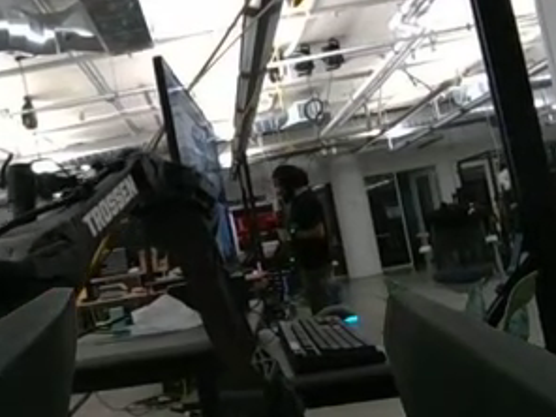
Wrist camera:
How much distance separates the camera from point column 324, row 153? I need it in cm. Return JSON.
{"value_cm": 558}
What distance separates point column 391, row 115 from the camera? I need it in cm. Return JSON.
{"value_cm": 560}
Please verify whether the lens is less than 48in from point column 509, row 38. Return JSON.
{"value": true}
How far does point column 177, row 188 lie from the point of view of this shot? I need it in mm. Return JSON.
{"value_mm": 594}
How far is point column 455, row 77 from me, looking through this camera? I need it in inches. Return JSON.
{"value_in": 217}
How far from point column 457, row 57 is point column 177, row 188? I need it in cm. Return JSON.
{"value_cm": 534}
